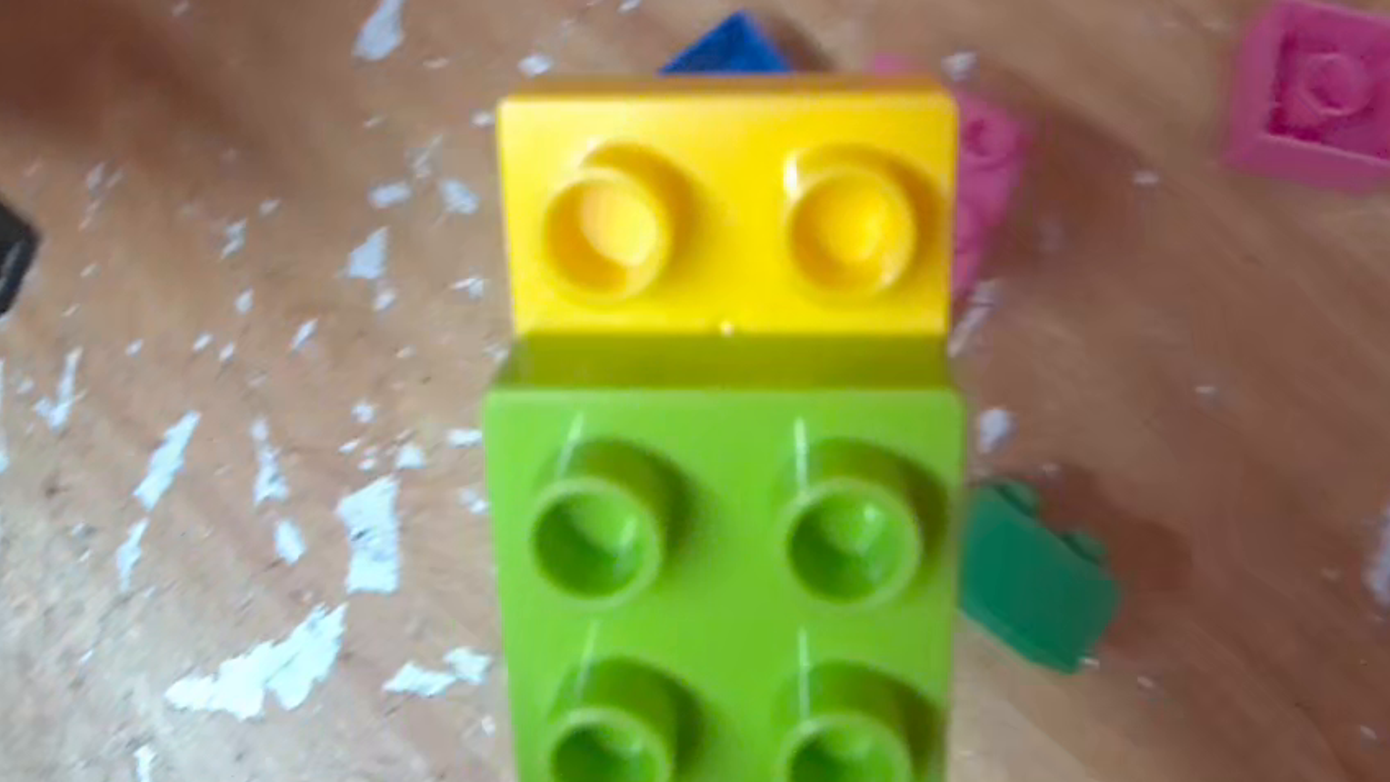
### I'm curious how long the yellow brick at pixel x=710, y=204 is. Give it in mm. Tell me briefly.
Looks like 32 mm.

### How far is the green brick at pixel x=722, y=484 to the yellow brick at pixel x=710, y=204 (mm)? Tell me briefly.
Around 18 mm, point to point.

